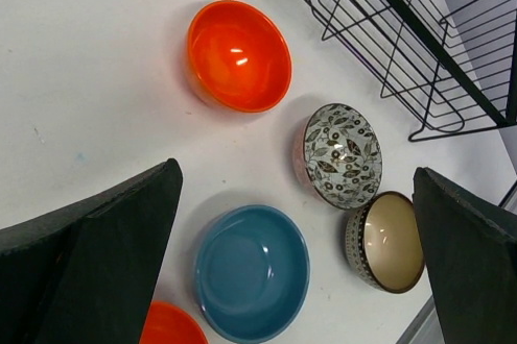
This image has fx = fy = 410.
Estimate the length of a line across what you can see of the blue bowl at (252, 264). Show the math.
Real span ≈ 11.5 cm
Edges: (252, 205), (252, 343)
Span in pixels = 343 − 205 = 138 px
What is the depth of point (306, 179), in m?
0.414
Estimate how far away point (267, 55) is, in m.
0.426
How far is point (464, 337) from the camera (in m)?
0.098
